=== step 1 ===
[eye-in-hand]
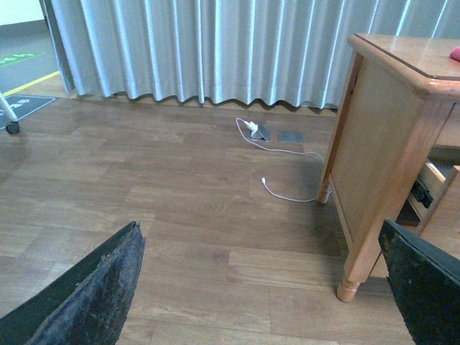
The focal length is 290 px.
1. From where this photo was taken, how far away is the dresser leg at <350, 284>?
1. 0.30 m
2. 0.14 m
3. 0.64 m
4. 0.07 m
3.
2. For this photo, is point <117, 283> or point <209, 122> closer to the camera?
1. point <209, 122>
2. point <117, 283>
2.
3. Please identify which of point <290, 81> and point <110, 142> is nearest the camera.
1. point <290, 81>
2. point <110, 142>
2.
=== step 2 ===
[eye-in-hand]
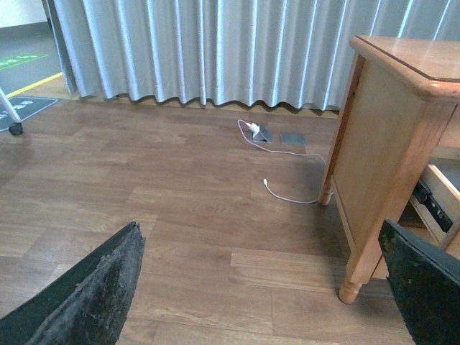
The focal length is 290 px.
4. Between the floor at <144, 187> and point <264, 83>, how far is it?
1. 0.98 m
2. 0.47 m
1.
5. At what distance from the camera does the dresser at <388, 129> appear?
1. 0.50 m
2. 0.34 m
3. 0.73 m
1.
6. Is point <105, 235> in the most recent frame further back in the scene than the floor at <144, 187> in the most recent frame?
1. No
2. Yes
1.
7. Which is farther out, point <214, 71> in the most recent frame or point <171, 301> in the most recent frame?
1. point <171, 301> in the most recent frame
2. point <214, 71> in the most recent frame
2.
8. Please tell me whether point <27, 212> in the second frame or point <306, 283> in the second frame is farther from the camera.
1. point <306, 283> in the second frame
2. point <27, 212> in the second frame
2.
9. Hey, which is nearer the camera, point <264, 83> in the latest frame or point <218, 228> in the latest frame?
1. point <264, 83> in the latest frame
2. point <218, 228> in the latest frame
2.
